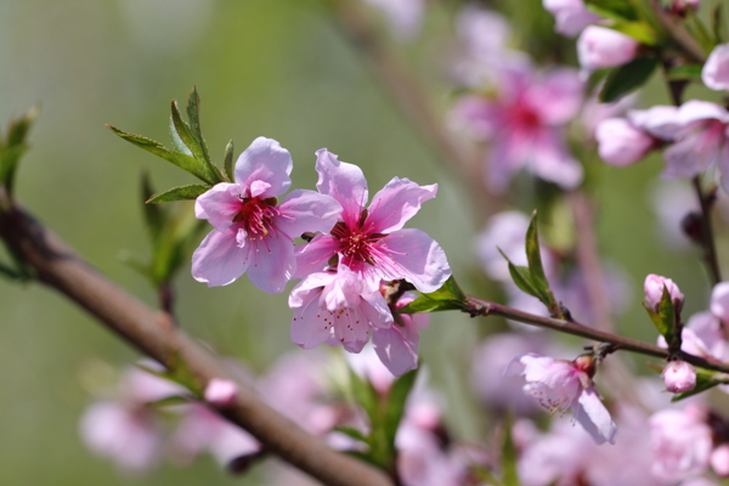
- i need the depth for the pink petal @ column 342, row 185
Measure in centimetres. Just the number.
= 23.3
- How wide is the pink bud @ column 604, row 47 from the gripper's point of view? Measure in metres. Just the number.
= 0.011
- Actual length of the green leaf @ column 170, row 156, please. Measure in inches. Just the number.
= 1.0
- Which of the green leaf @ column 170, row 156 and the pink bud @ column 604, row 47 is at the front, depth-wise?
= green leaf
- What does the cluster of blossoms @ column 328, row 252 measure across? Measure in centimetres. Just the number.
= 5.6
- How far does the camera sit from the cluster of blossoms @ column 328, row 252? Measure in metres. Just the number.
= 0.237
